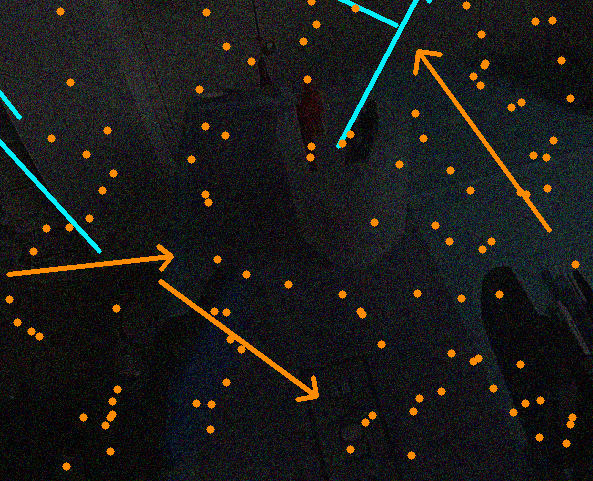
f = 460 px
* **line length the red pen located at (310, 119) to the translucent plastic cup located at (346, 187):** 5.1 cm
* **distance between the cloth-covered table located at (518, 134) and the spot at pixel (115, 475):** 38.9 cm
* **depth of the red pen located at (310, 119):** 20.8 cm
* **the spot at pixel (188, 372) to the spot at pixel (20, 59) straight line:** 66.0 cm
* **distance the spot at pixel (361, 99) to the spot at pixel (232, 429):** 21.0 cm
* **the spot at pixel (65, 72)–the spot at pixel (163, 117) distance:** 19.1 cm
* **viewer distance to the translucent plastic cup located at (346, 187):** 24.6 cm
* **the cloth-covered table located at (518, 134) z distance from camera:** 35.6 cm
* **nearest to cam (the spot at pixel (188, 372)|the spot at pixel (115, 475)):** the spot at pixel (115, 475)
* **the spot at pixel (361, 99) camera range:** 27.0 cm
